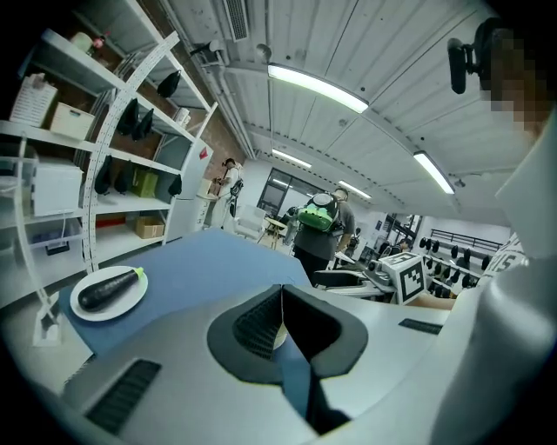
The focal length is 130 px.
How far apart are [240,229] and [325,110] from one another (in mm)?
2541

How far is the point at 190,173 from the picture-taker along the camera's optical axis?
1.460m

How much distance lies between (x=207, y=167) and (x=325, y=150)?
2.849 m

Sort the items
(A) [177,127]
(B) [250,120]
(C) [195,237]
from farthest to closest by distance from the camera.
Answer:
1. (B) [250,120]
2. (A) [177,127]
3. (C) [195,237]

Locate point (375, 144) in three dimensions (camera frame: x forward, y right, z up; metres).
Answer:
(1.912, 1.780, 1.407)

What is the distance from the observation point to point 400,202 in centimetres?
337.2

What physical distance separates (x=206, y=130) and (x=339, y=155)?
2.989 metres

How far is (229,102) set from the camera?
70.85 inches

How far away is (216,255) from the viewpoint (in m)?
0.472

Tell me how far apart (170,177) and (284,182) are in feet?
11.802

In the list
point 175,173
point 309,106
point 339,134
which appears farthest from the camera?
point 339,134

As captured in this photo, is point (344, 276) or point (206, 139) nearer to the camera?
point (344, 276)

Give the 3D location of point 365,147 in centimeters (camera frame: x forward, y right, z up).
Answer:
(214.8, 170.8, 146.3)

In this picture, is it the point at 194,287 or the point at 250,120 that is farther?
the point at 250,120

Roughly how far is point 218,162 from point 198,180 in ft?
5.372

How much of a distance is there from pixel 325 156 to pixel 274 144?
1.568 m

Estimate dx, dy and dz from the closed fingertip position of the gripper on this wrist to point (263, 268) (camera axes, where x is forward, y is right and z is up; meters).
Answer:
(0.440, -0.077, -0.154)

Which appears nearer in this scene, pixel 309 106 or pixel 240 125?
pixel 309 106

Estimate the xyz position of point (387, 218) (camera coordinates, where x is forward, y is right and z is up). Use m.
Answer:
(4.430, 4.372, 0.079)

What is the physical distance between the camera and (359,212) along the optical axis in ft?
14.680

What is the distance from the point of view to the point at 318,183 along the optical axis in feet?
14.589

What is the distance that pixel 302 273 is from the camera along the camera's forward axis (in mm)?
649

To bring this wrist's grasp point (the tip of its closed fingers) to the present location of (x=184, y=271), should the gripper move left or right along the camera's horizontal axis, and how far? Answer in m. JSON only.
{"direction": "left", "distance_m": 0.273}

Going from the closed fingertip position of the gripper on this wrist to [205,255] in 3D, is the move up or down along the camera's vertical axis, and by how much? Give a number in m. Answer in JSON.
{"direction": "down", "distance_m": 0.077}

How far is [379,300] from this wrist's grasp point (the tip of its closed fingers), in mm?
175

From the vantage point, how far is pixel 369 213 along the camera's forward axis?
14.630 ft

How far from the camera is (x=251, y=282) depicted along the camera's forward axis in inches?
16.12
